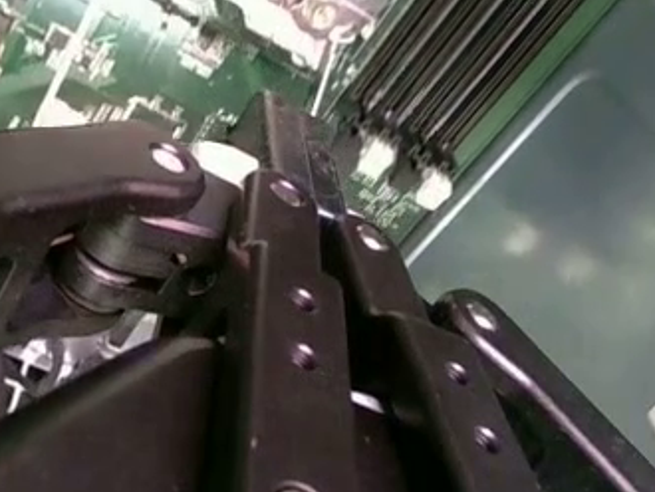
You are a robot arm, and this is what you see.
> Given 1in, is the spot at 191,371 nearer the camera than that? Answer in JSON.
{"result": false}
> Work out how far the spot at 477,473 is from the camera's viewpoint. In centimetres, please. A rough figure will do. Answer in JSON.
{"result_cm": 8}
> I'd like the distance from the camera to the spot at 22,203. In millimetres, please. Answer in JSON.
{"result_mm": 87}
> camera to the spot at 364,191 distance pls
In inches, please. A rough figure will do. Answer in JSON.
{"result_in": 10}
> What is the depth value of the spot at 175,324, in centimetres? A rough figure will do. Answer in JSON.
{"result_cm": 11}
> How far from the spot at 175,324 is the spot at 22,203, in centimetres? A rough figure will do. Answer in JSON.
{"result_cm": 4}
